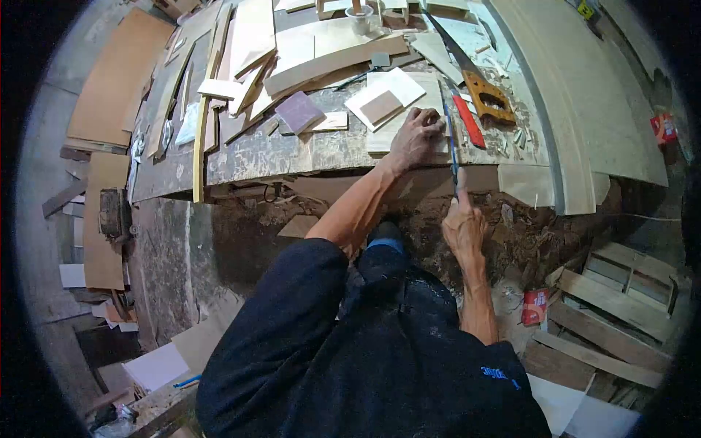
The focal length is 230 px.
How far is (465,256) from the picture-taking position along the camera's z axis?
342mm

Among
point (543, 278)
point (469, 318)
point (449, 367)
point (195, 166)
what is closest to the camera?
point (449, 367)

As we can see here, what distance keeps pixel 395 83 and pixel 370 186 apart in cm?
28.4

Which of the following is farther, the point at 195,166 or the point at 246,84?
the point at 195,166

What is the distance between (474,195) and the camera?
1.188 metres

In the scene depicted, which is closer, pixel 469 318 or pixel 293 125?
pixel 469 318

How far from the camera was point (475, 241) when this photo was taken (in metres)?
0.347

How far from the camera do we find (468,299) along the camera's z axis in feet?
1.089

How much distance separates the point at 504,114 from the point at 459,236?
0.336m

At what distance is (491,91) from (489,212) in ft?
3.154

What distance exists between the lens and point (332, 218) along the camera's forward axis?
1.030 ft

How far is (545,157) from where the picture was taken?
0.415 meters

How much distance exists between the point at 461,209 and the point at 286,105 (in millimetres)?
463

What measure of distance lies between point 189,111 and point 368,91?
630 mm

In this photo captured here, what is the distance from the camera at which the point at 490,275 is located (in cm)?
123.6

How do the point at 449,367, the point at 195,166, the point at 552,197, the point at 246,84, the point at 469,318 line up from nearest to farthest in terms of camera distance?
the point at 449,367
the point at 469,318
the point at 552,197
the point at 246,84
the point at 195,166

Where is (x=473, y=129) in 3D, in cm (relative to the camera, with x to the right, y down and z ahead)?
(26.0, -19.8, 43.2)

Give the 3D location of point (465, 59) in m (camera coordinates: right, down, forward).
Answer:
(0.290, -0.430, 0.444)

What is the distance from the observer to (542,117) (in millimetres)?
414

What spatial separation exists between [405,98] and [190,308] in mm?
2597

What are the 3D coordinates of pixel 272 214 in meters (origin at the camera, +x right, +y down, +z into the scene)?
(-0.586, -0.023, 1.451)

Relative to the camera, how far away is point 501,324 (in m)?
1.204

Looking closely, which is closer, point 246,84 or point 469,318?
point 469,318
